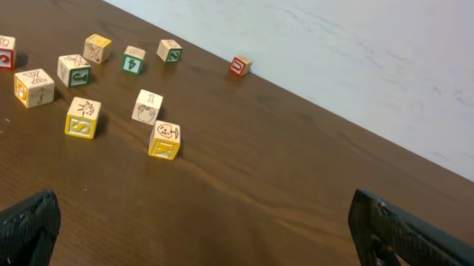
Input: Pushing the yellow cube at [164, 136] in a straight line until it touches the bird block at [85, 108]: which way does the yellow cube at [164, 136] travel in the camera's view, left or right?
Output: left
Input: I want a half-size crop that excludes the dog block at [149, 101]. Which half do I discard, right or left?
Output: left
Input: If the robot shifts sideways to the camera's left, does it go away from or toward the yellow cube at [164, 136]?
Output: toward
